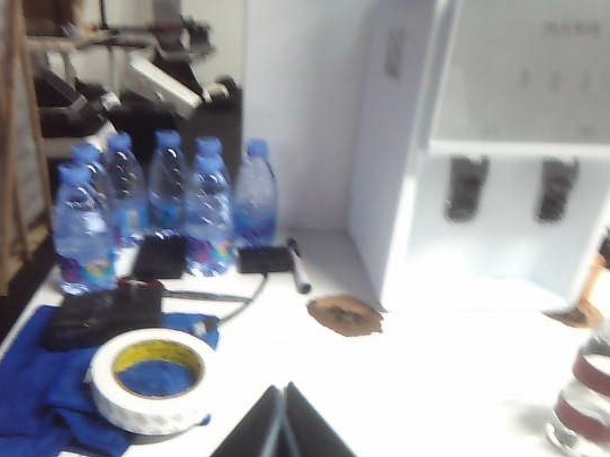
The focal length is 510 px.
**Question:** Would a gripper entering from the left border of the photo reach the tape roll sooner than one entering from the right border?
**Answer:** yes

**Question:** Were the photo reflected across its horizontal midline, where would the bottle at pixel <82, 233> end up, right or left?
**Answer:** left

**Question:** If you slide a sheet of paper up over the printed photo from its bottom edge, which of the tape roll or the bottle at pixel <82, 233> gets hidden first?
**Answer:** the tape roll

**Question:** Compared with the bottle at pixel <82, 233>, does the tape roll have more room between it and the photo's top edge?
**Answer:** yes

**Question:** Someone sharing the camera's viewpoint is told to glance toward the bottle at pixel <82, 233>. With 12 o'clock straight ahead, should they glance nearer 9 o'clock or 3 o'clock?
**Answer:** 9 o'clock

